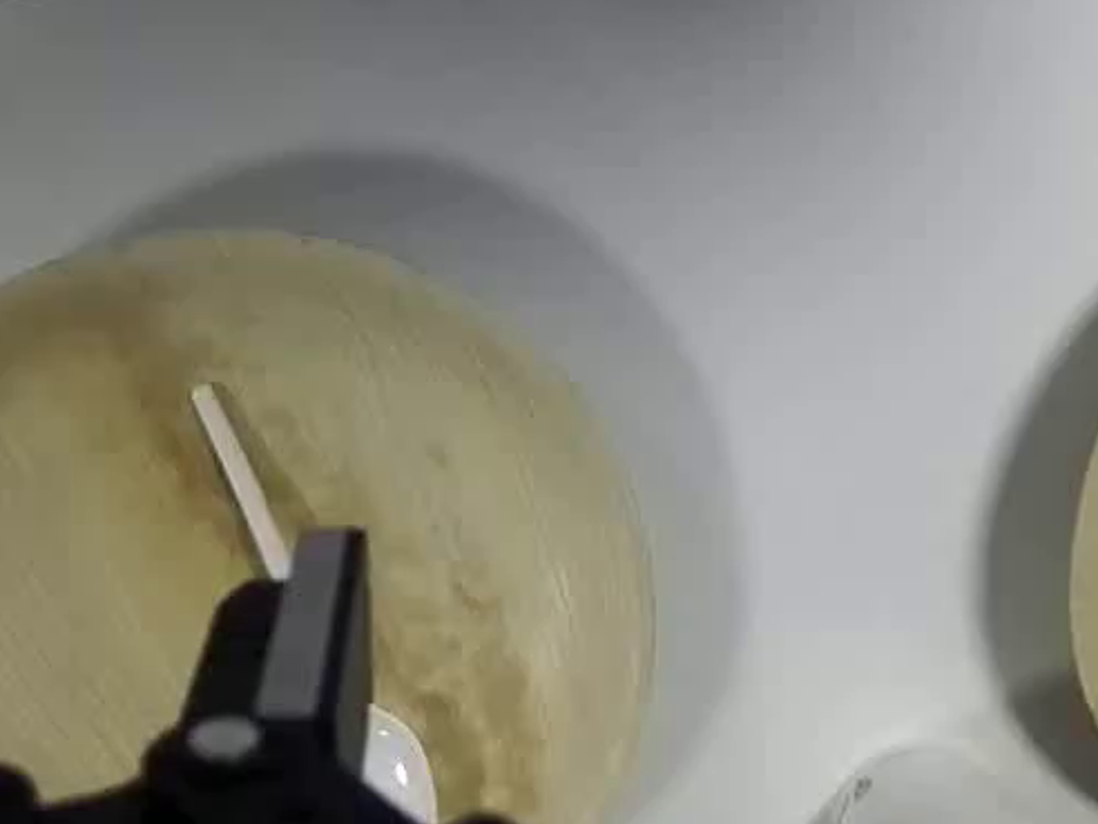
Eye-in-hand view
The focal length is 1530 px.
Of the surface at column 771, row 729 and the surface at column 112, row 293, the surface at column 112, row 293 is higher.
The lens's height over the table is 442 mm.
